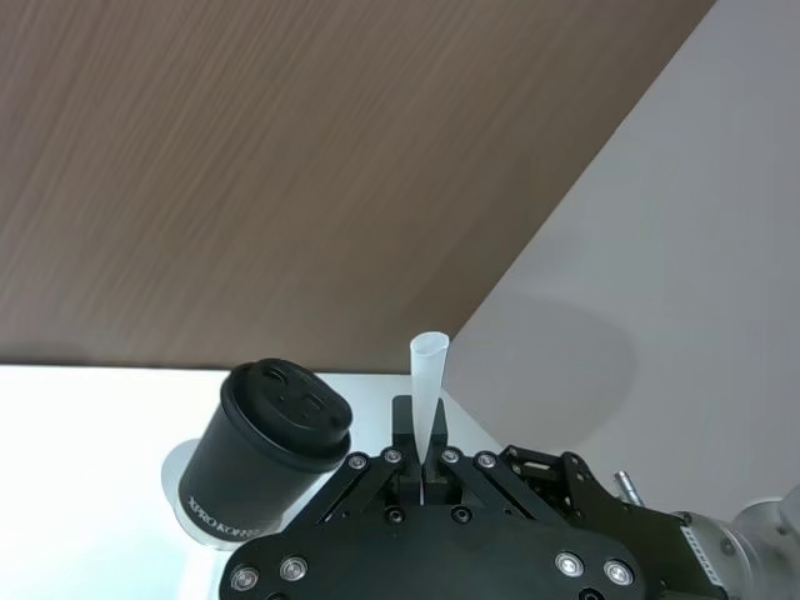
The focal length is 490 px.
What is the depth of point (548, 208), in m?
0.80
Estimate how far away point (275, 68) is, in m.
0.32
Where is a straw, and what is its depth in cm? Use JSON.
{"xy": [428, 376], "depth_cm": 15.7}
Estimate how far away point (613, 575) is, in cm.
10.8
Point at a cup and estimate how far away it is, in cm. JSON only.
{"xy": [256, 456], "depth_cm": 27.6}
